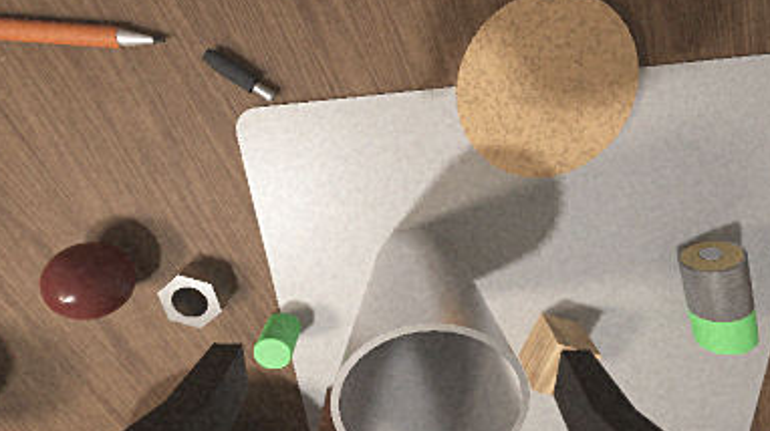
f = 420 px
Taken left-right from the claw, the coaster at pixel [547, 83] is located 0.073 m to the right.
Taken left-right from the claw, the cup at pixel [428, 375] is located 0.011 m to the right.
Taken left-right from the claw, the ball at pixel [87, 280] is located 0.163 m to the left.
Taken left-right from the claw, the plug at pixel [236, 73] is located 0.083 m to the left.
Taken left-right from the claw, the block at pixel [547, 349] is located 0.085 m to the right.
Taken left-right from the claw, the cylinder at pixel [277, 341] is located 0.074 m to the left.
